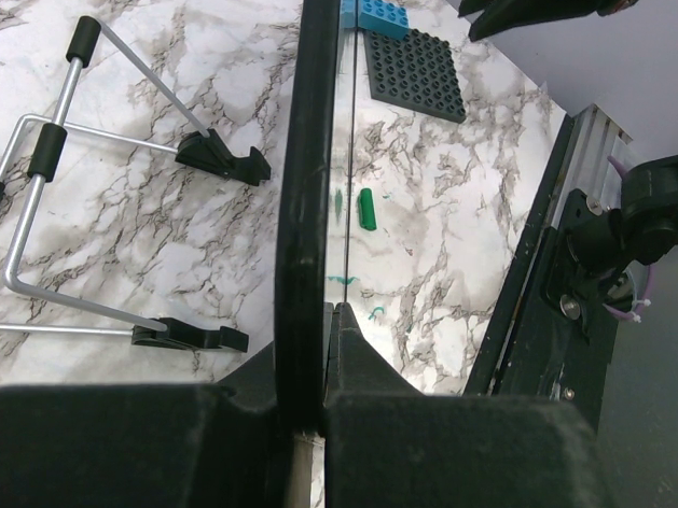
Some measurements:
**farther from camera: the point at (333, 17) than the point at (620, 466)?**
nope

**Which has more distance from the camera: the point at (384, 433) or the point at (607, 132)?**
the point at (607, 132)

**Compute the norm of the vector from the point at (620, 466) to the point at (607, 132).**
49.3 cm

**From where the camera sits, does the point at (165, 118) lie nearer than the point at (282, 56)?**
yep

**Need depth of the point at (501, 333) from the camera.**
42.4 cm

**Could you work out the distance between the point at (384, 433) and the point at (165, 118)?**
37.6 cm

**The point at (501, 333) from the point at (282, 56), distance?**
36.2 cm

